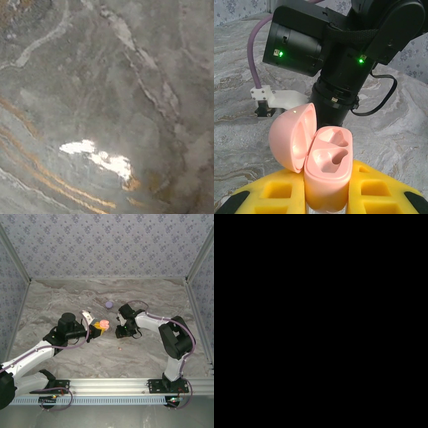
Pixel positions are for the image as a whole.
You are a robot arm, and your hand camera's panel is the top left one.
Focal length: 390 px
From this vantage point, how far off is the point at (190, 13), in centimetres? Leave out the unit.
8

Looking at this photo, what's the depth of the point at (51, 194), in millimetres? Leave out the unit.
108

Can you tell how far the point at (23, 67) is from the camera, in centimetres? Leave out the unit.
10

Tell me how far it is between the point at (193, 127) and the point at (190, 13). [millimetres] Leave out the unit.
25

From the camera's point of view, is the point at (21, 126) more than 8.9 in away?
no

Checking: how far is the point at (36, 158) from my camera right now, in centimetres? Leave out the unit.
11

